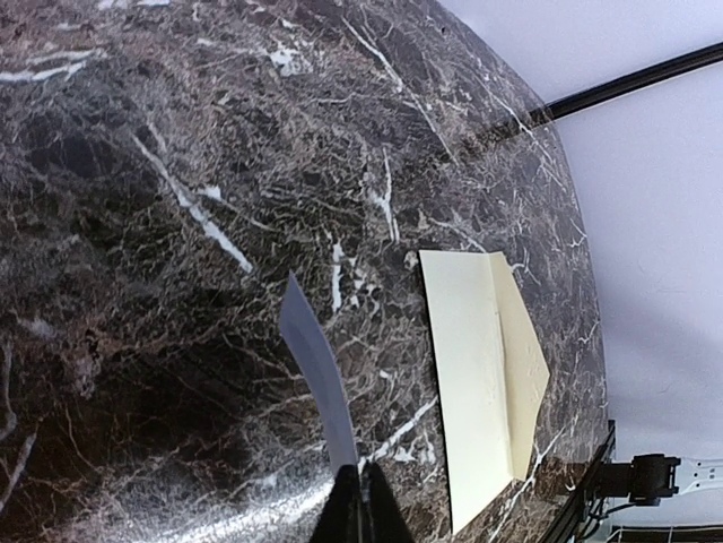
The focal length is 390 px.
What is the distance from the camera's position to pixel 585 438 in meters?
0.503

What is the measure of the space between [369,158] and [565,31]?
0.566 m

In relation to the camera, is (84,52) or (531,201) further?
(531,201)

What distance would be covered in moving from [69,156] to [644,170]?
36.51 inches

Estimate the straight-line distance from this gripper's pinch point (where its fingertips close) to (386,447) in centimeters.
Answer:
13.5

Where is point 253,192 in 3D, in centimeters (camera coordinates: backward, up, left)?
(-18.9, 4.0, 5.0)

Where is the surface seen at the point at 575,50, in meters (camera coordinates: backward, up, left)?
(-0.570, 0.424, -0.427)

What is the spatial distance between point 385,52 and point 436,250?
18.1cm

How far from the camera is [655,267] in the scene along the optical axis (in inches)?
24.94

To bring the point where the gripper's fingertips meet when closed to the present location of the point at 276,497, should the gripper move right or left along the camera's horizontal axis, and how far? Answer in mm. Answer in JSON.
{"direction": "left", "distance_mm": 38}

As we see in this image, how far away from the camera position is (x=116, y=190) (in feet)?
0.463

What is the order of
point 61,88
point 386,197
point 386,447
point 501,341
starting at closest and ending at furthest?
point 61,88 → point 386,447 → point 386,197 → point 501,341

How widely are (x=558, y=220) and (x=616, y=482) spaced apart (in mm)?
451

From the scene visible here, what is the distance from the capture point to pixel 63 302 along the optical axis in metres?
0.119

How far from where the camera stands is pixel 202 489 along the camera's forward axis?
5.51 inches

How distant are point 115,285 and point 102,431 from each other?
0.190ft

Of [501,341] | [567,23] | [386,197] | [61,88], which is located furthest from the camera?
[567,23]

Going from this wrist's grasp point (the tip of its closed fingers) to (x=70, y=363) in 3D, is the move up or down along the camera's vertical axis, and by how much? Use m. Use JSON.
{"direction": "up", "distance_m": 0.020}

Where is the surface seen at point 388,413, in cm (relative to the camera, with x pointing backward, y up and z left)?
(-22.3, -8.5, -2.2)

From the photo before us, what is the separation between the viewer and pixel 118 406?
0.414ft

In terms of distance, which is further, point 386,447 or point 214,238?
point 386,447

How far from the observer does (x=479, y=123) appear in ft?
1.330

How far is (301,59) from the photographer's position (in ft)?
0.756

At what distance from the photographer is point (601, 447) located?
579mm

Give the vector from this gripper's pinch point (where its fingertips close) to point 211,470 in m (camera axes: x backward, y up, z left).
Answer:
(-0.053, -0.031, 0.063)

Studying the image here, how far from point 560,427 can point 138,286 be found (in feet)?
1.619

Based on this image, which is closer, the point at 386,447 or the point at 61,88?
the point at 61,88
